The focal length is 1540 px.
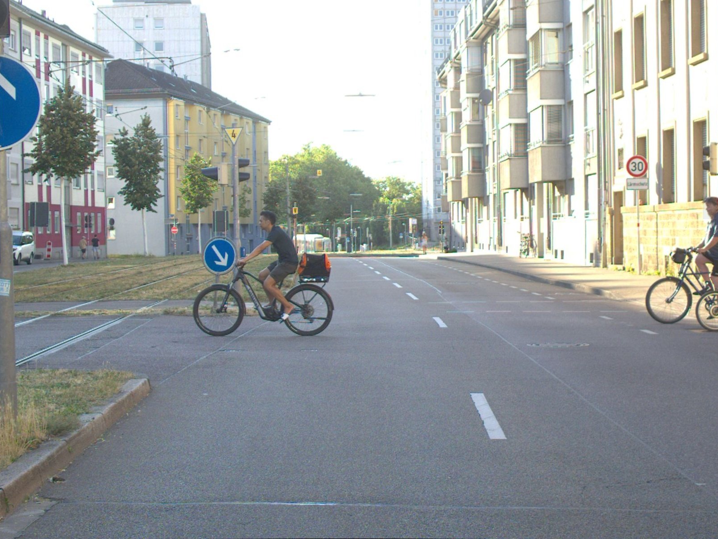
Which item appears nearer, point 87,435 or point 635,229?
point 87,435

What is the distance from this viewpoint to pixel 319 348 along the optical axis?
18919 millimetres

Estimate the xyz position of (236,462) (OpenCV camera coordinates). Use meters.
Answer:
(-0.80, 1.25, 10.02)

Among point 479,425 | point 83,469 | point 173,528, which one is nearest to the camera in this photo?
point 173,528

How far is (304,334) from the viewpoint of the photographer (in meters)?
21.4

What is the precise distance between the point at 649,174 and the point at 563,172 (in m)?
14.4

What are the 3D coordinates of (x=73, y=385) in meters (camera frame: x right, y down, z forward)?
(-2.47, 1.00, 13.27)

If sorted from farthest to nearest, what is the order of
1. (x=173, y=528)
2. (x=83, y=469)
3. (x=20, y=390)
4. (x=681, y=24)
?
(x=681, y=24)
(x=20, y=390)
(x=83, y=469)
(x=173, y=528)

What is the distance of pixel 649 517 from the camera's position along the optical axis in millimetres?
8322

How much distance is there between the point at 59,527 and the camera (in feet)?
25.6

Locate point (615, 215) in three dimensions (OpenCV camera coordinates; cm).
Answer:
(809, -170, 4873)

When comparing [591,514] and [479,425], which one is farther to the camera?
[479,425]

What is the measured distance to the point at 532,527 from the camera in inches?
315

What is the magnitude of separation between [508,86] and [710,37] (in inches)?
1672

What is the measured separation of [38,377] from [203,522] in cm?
688

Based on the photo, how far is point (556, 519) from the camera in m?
8.15

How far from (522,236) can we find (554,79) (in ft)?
62.6

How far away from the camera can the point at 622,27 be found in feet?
156

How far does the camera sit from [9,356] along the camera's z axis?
57.6 ft

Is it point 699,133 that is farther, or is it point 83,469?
point 699,133

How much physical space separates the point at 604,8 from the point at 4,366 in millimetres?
37842

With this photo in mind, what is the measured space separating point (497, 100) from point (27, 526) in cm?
7261

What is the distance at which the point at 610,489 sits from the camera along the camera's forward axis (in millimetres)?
9143
